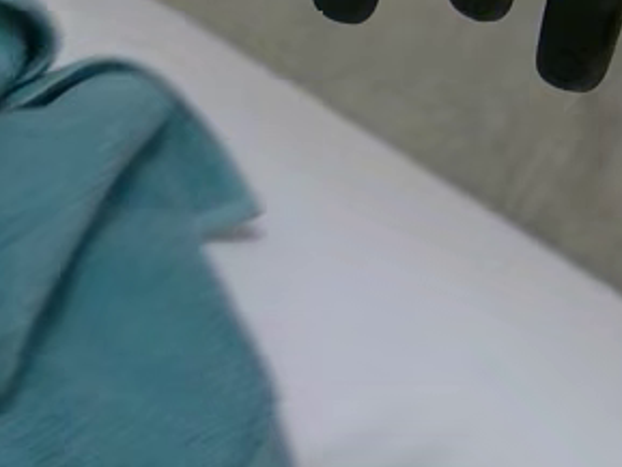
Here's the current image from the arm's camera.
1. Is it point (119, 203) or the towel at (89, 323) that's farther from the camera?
Point (119, 203).
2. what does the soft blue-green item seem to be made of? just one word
fabric
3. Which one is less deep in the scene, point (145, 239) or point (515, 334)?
Point (145, 239).
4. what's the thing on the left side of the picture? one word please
towel
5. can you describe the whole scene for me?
a teal cloth lies folded and rumpled on a plain white surface, filling the left side of the view. past the surface's diagonal edge there's a blurry grey-brown area in the upper right. a few black rounded shapes, probably the gripper's fingers, poke in from the top.
